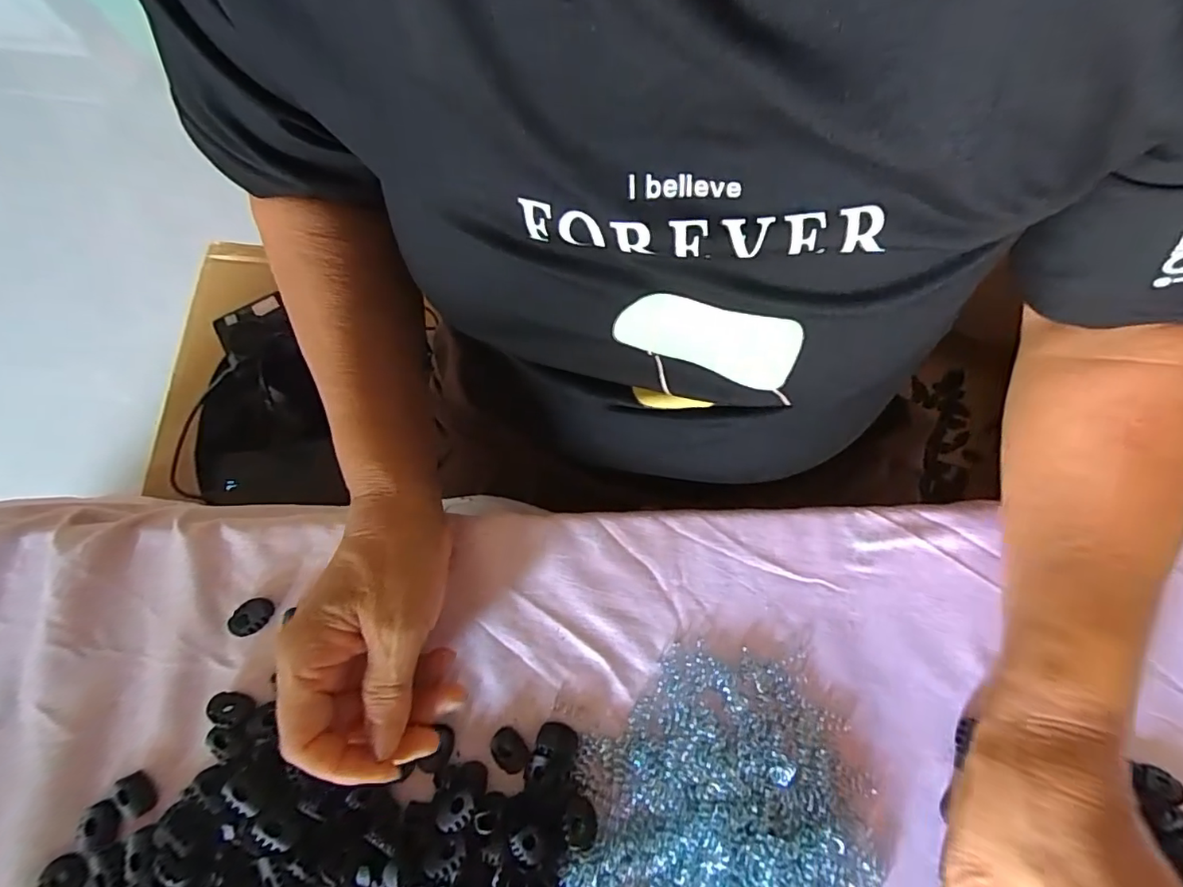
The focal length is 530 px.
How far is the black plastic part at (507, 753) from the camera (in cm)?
28.7
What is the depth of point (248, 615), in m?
0.296
